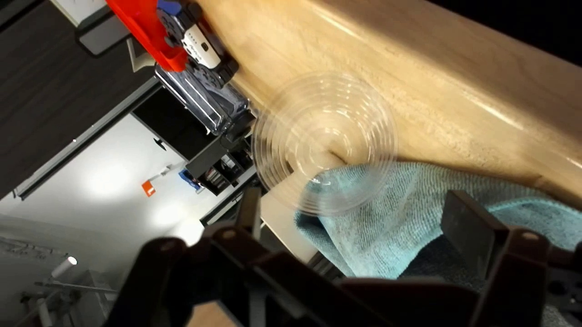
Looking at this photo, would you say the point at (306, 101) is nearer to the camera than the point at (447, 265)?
no
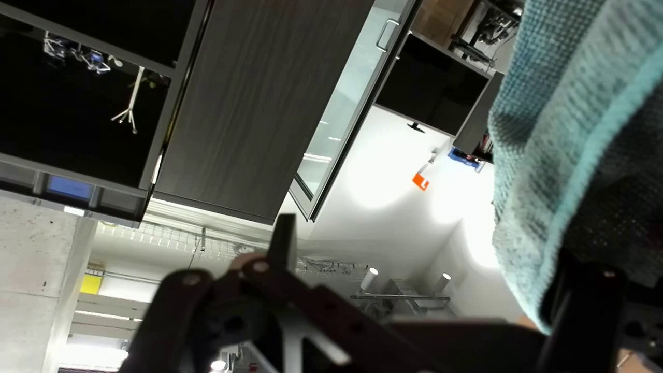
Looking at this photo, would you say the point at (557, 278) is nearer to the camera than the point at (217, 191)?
yes
